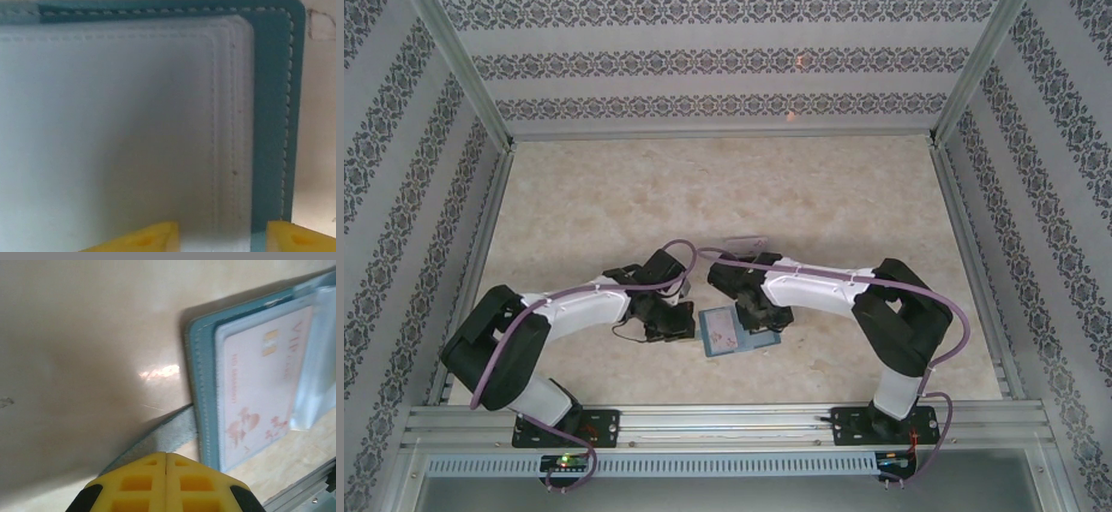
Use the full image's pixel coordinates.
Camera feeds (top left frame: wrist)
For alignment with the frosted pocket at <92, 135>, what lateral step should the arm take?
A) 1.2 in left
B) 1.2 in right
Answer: A
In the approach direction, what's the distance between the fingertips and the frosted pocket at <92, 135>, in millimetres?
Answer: 6 mm
